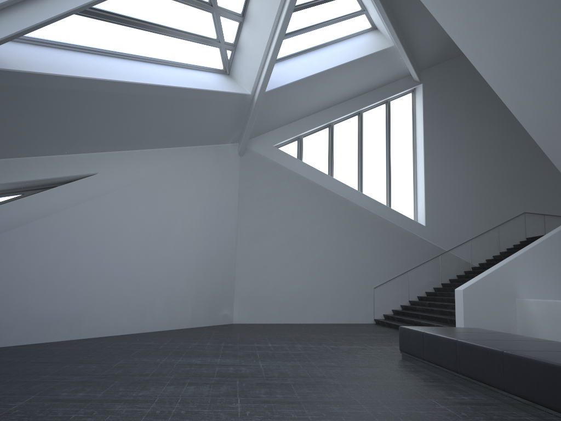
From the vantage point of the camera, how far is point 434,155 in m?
19.6

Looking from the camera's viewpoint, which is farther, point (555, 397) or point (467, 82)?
point (467, 82)

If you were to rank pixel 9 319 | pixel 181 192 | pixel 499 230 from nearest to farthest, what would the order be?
pixel 9 319 → pixel 181 192 → pixel 499 230

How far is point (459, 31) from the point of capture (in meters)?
11.7

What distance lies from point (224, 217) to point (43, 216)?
6.54 meters

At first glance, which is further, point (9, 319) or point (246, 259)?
point (246, 259)

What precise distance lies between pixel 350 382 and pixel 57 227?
682 cm

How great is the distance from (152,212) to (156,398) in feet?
25.7

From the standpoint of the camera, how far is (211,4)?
12.2m

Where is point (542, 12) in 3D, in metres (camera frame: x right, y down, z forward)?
(4.90, -3.70, 9.11)

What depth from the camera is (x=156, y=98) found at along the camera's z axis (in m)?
11.5

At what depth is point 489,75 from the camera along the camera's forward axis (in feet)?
40.3

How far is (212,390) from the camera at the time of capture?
5622mm

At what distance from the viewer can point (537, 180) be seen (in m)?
21.4

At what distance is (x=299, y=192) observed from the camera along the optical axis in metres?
17.2

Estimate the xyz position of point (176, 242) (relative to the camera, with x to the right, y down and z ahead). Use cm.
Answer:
(-286, 88, 1329)

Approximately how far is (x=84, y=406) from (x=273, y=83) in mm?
12370

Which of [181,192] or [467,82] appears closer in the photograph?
[181,192]

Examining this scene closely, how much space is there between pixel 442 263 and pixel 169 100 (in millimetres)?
12467

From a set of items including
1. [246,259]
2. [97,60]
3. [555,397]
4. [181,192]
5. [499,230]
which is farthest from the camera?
[499,230]

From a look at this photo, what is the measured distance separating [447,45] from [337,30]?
5.54m

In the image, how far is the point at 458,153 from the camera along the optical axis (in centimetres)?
2001

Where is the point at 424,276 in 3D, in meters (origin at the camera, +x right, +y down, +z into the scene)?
(5.50, 2.53, 18.59)
